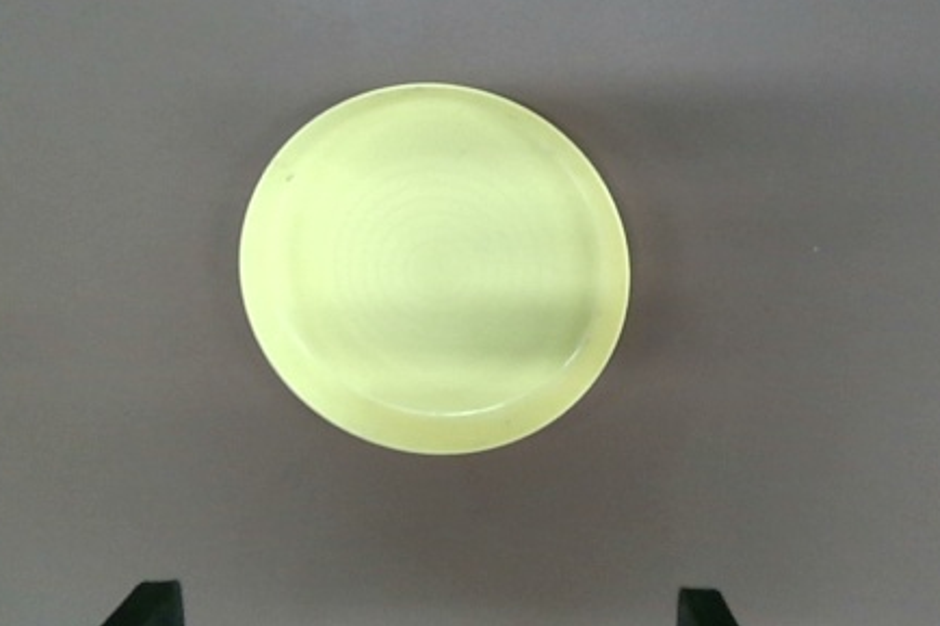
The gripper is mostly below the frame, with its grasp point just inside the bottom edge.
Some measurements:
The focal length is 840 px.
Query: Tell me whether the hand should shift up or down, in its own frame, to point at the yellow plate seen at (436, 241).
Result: Up.
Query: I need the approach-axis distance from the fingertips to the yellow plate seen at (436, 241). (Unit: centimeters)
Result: 24.8 cm.
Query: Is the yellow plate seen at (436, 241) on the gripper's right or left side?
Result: Left.
